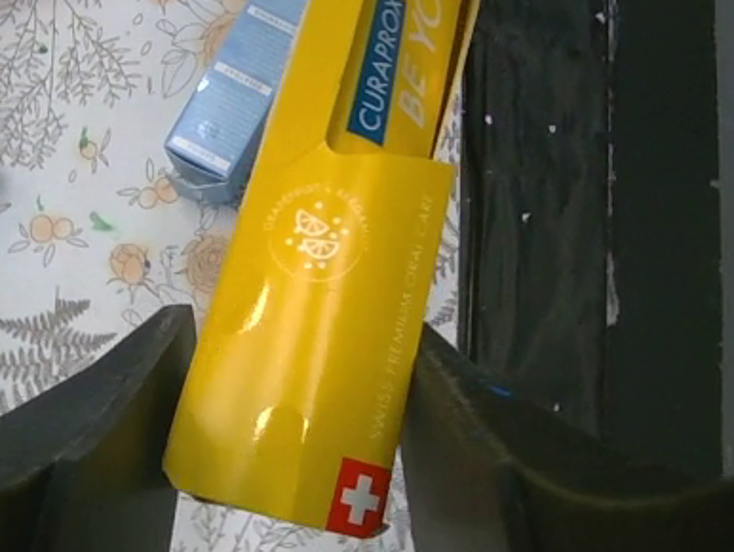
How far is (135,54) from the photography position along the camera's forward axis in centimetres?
34.8

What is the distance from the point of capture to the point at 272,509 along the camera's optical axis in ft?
0.355

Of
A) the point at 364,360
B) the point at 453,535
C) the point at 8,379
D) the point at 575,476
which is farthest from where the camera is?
the point at 8,379

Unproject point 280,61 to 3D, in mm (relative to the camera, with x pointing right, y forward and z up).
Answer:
(-38, 319, 93)

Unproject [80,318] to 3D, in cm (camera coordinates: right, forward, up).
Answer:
(-13.1, 33.2, -2.0)

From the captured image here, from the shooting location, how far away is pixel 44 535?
6.4cm

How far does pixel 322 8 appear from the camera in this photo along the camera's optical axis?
0.420ft

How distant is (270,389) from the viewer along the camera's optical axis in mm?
111

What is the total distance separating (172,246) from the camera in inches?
13.44

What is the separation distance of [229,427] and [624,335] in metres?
0.293

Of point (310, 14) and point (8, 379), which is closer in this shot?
point (310, 14)

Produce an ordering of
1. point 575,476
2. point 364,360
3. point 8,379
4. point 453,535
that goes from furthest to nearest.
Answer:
point 8,379 → point 364,360 → point 453,535 → point 575,476

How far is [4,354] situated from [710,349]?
1.083 feet

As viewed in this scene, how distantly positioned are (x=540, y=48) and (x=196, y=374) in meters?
0.314

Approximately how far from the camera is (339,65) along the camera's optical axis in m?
0.126

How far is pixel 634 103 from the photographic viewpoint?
380mm

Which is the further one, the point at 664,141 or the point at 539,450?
the point at 664,141

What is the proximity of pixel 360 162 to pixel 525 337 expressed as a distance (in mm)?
257

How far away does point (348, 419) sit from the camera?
11.3 cm

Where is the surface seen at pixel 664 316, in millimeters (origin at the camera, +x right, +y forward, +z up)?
(141, 371, -19)

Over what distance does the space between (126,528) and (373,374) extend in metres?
0.042

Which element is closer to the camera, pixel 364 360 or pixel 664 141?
pixel 364 360

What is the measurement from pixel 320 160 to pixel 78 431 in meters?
0.058
